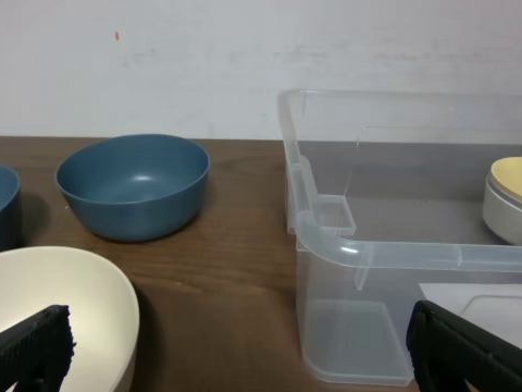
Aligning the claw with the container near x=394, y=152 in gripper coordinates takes 0.187 m right and 0.062 m down.
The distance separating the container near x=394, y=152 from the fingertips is 0.374 m.
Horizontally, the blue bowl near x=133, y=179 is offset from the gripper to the left.
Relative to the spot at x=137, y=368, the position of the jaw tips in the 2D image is higher.
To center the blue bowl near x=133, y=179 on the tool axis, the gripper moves 0.133 m left and 0.113 m down.
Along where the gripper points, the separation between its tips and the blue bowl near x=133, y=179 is 0.360 m.
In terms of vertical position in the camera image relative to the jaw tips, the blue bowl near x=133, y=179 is further up.
